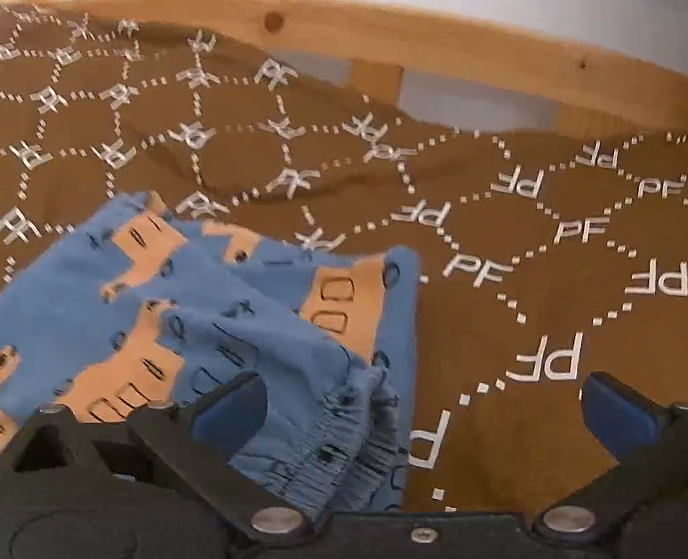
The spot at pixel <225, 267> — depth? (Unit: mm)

239 mm.

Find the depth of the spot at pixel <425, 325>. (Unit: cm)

22.5 cm.

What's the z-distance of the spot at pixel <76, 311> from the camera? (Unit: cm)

21.6 cm.

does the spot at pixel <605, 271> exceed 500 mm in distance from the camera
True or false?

False.

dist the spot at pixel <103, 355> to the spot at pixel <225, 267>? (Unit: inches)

2.9 in.

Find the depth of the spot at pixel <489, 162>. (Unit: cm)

33.6 cm.

